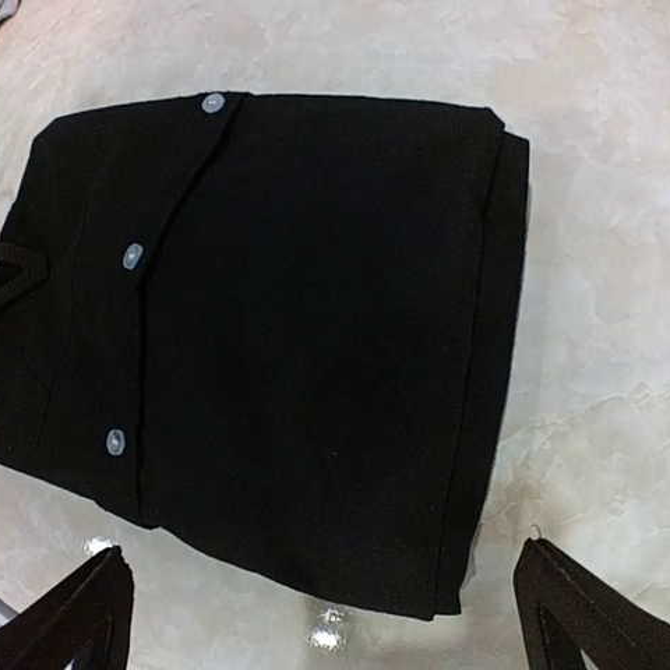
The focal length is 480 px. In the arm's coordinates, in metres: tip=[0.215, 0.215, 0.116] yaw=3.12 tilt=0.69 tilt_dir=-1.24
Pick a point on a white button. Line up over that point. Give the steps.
White button: at (212, 103)
Where the gripper would land: (385, 513)
Gap right in the picture ≈ -0.076 m
Gap up in the picture ≈ 0.195 m
Picture right, in the arm's axes = (cos(yaw), sin(yaw)) = (cos(3.12), sin(3.12)) = (-1.000, 0.022)
Picture up, in the arm's axes = (-sin(yaw), cos(yaw)) = (-0.022, -1.000)
Move = gap right · picture right + gap up · picture up = -0.076 · (-1.000, 0.022) + 0.195 · (-0.022, -1.000) = (0.072, -0.197) m
New position = tip + move = (0.215, 0.215) + (0.072, -0.197) = (0.287, 0.018) m
Distance to move = √(0.072² + (-0.197)²) = 0.210 m
Lined up before the move (within 0.02 m)? 0.210 ≥ 0.02, so no
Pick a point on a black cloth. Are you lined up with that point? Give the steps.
Black cloth: at (296, 359)
Where the gripper would land: (385, 513)
Gap right in the picture ≈ -0.034 m
Gap up in the picture ≈ 0.062 m
Picture right, in the arm's axes = (cos(yaw), sin(yaw)) = (cos(3.12), sin(3.12)) = (-1.000, 0.022)
Picture up, in the arm's axes = (-sin(yaw), cos(yaw)) = (-0.022, -1.000)
Move = gap right · picture right + gap up · picture up = -0.034 · (-1.000, 0.022) + 0.062 · (-0.022, -1.000) = (0.033, -0.063) m
New position = tip + move = (0.215, 0.215) + (0.033, -0.063) = (0.248, 0.152) m
Distance to move = √(0.033² + (-0.063)²) = 0.071 m
Lined up (within 0.02 m)? 0.071 ≥ 0.02, so no
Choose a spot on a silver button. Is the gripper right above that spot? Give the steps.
Silver button: at (116, 436)
Where the gripper would land: (385, 513)
Gap right in the picture ≈ -0.126 m
Gap up in the picture ≈ 0.029 m
Picture right, in the arm's axes = (cos(yaw), sin(yaw)) = (cos(3.12), sin(3.12)) = (-1.000, 0.022)
Picture up, in the arm's axes = (-sin(yaw), cos(yaw)) = (-0.022, -1.000)
Move = gap right · picture right + gap up · picture up = -0.126 · (-1.000, 0.022) + 0.029 · (-0.022, -1.000) = (0.125, -0.032) m
New position = tip + move = (0.215, 0.215) + (0.125, -0.032) = (0.340, 0.183) m
Distance to move = √(0.125² + (-0.032)²) = 0.129 m
Lined up (within 0.02 m)? 0.129 ≥ 0.02, so no
